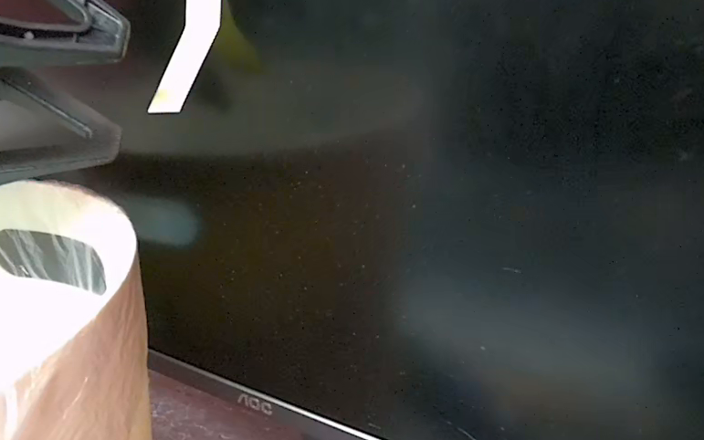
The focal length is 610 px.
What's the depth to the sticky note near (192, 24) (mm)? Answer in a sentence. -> It's roughly 279 mm from the lens.
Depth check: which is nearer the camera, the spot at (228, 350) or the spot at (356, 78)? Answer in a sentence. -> The spot at (356, 78) is in front.
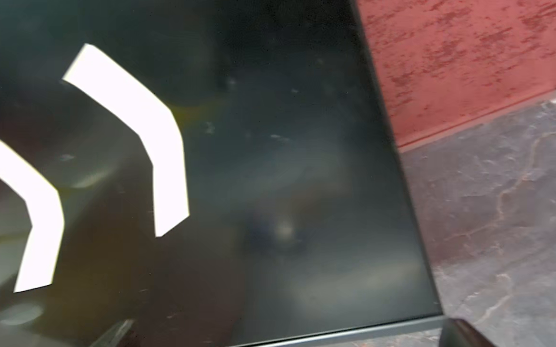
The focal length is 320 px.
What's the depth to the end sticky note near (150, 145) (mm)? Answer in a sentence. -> It's roughly 141 mm from the lens.
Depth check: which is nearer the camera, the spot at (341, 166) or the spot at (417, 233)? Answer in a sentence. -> The spot at (341, 166) is in front.
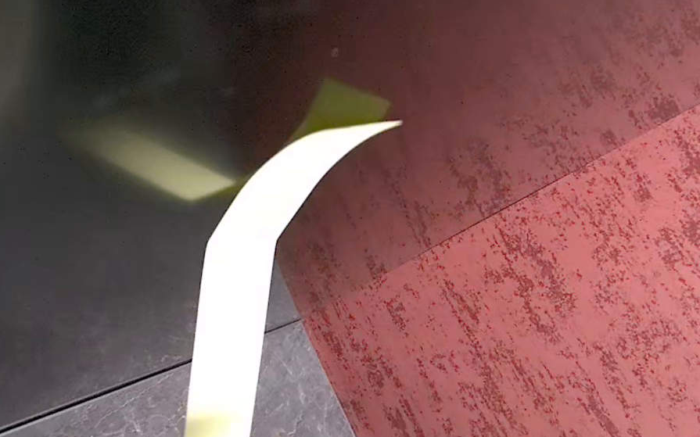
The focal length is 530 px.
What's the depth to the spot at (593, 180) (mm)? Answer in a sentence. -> It's roughly 658 mm from the lens.
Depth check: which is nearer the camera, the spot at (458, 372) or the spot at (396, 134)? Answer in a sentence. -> The spot at (396, 134) is in front.
